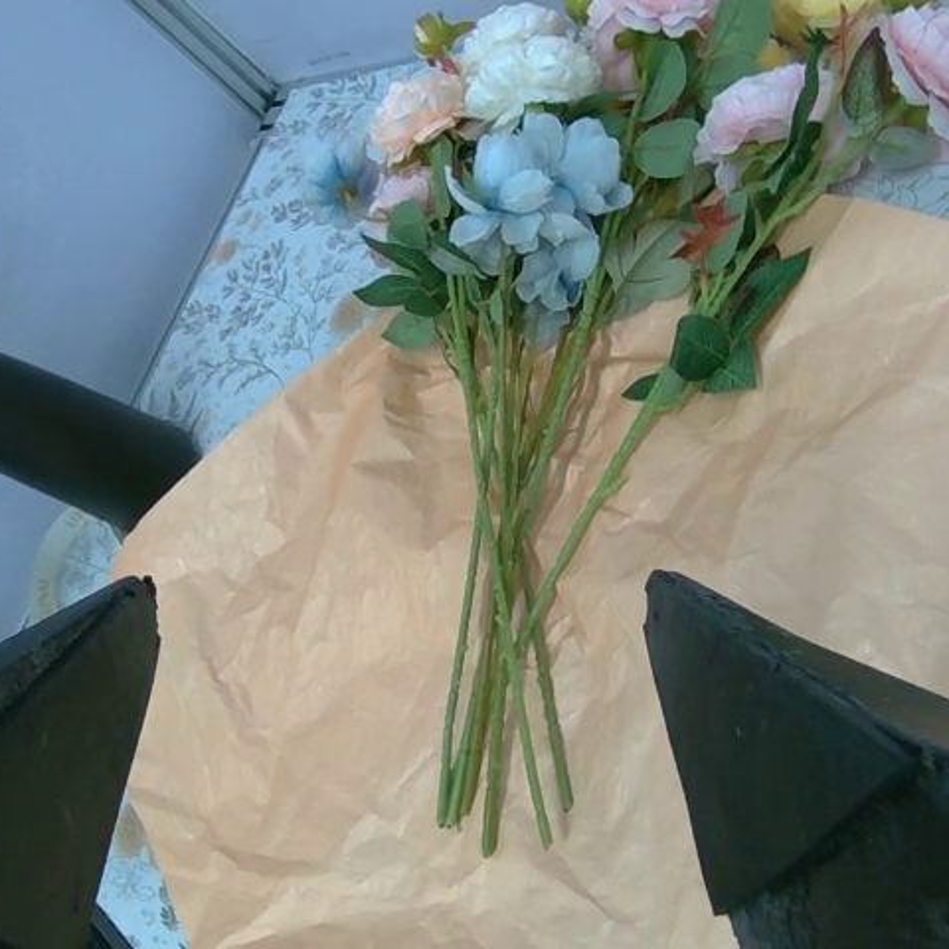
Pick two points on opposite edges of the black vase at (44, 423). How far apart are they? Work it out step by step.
True span ≈ 8.3 cm
Edges: (17, 481), (66, 380)
Span in the image = √((66 − 17)² + (481 − 380)²) = 112 px
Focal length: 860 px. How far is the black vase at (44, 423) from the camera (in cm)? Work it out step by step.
Depth = focal length × true span / span in the image = 860 × 8.3 / 112 = 63.7 cm
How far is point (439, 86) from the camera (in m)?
0.520
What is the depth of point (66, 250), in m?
0.833
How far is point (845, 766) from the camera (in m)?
0.081
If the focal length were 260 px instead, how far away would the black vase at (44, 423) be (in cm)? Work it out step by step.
Depth = focal length × true span / span in the image = 260 × 8.3 / 112 = 19.3 cm
